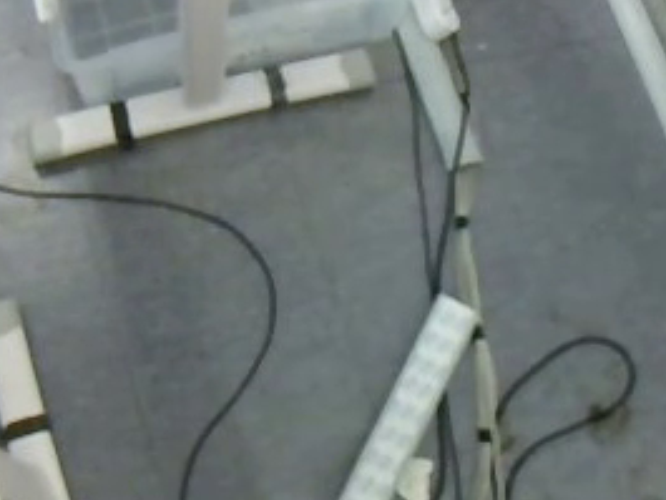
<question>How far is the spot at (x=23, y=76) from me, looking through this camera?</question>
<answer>1.283 metres</answer>
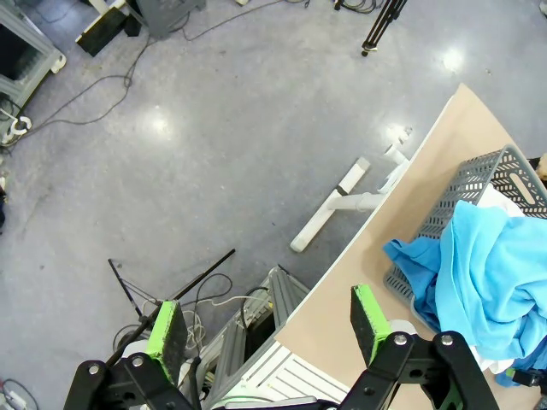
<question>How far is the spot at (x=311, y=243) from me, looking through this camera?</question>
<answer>1.362 metres</answer>
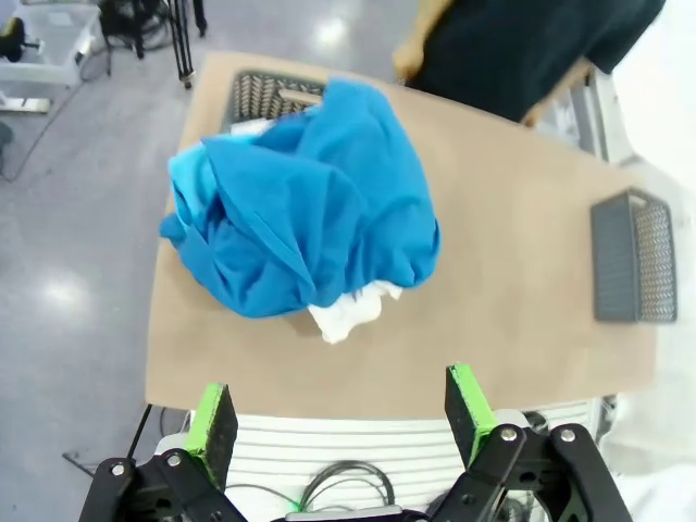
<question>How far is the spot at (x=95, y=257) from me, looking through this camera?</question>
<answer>1.257 metres</answer>
